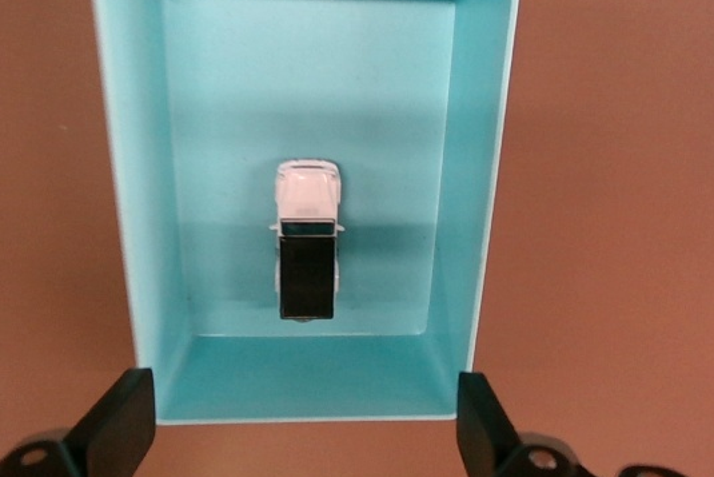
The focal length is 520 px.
1. For alignment with the turquoise bin at (248, 62), how should the TCP move sideways and vertically in the tool frame?
(1) 60 mm left / 135 mm down
(2) 60 mm right / 135 mm up
(3) 60 mm right / 135 mm down
(4) 60 mm left / 135 mm up
(4) 60 mm left / 135 mm up
2. how far ahead along the gripper direction is the turquoise bin at (248, 62)
(1) 1131 mm
(2) 2417 mm
(3) 529 mm
(4) 248 mm
(4) 248 mm
